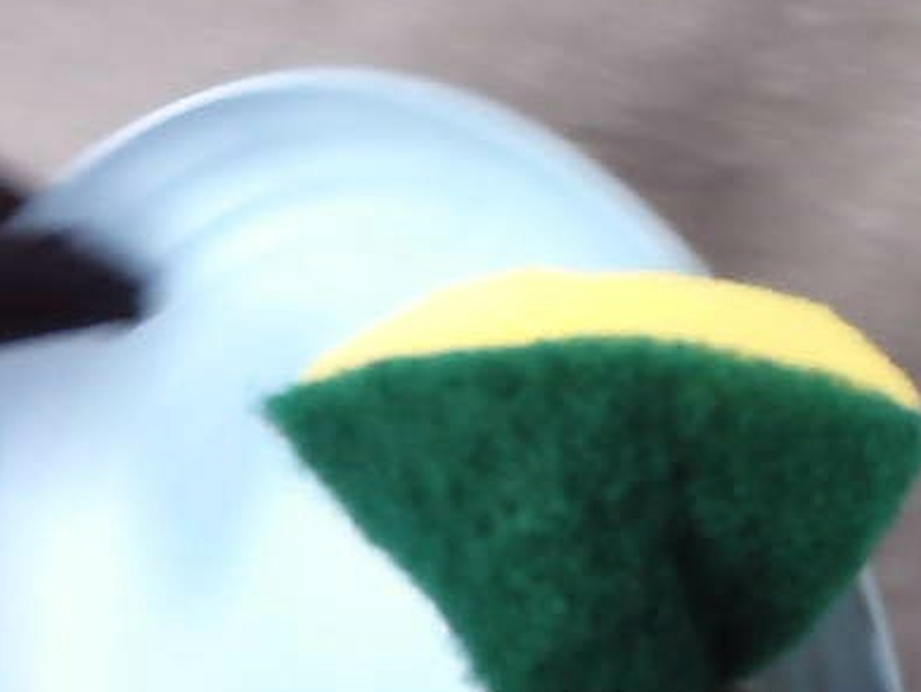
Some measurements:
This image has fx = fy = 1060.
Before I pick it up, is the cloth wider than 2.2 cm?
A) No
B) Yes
B
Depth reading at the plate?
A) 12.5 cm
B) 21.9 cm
B
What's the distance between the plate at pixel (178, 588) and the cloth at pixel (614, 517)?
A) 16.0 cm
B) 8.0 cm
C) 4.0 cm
A
